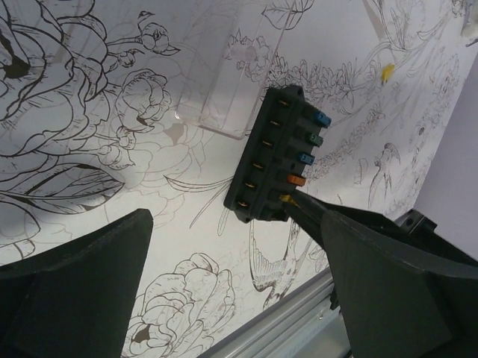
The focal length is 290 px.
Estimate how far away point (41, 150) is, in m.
0.127
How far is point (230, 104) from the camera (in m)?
0.189
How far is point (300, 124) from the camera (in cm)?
20.1
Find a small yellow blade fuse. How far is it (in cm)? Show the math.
Location: (387, 72)
Edges: (383, 84), (390, 64)
Size in pixels = √((390 - 383)² + (84 - 64)²) = 21 px
Real size ≈ 2.3 cm
Distance = focal length · real size / size in pixels = 290 · 2.3 / 21 = 31.8 cm
